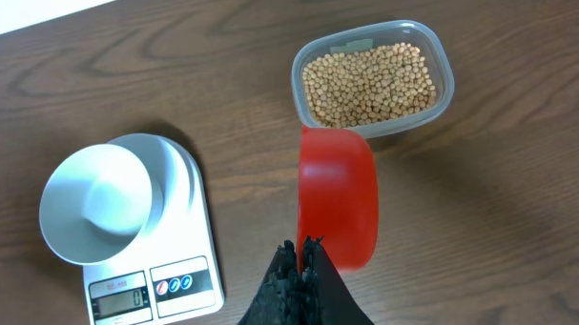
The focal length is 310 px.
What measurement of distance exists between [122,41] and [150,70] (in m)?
0.071

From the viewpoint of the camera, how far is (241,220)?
1.214 ft

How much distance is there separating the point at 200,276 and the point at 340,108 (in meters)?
0.240

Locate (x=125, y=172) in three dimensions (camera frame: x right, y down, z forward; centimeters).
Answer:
(-18.5, 1.1, 34.9)

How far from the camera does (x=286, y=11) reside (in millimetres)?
434

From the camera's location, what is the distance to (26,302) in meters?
0.375

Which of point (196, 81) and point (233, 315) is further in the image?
point (196, 81)

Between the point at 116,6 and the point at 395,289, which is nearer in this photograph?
the point at 395,289

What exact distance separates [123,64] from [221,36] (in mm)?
147

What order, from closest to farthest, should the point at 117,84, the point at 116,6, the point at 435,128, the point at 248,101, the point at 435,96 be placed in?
the point at 435,96 → the point at 435,128 → the point at 248,101 → the point at 117,84 → the point at 116,6

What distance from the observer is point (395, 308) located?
32.9 centimetres

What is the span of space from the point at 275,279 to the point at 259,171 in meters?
0.306

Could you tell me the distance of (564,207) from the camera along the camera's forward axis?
1.091 ft

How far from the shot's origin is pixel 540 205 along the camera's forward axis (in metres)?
0.336

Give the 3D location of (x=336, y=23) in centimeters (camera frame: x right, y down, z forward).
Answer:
(6.4, -19.0, 42.1)

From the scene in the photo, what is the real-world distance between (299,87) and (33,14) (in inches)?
17.64

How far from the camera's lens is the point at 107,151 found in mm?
324

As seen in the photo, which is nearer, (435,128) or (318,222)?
(318,222)

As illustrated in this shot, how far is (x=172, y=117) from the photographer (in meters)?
0.413

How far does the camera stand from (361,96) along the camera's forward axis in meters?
0.334

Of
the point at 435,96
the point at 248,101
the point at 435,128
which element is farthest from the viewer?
the point at 248,101

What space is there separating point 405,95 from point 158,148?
286mm

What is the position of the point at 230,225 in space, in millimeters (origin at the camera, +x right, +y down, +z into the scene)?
(-70, 75, 370)
